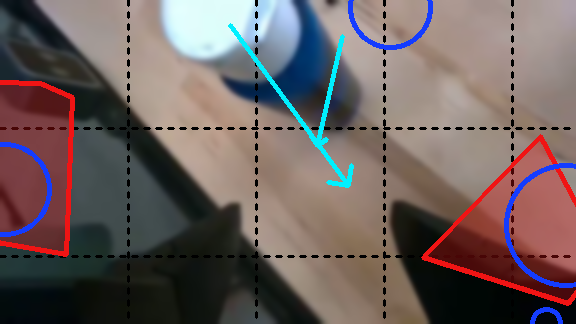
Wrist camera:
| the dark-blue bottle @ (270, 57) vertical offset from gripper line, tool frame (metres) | up 0.05 |
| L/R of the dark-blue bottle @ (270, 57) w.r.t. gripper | left |
